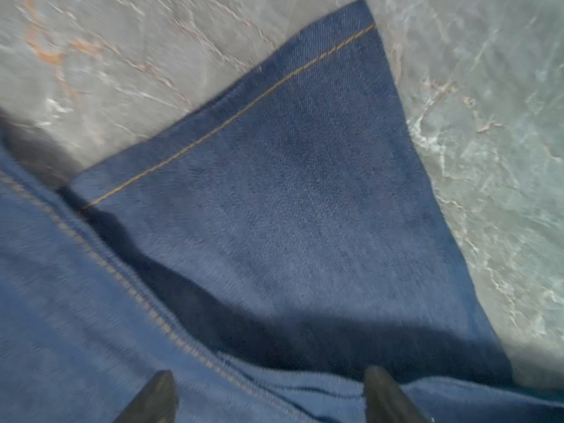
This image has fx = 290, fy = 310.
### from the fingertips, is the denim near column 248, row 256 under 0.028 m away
No

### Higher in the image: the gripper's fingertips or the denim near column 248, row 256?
The denim near column 248, row 256

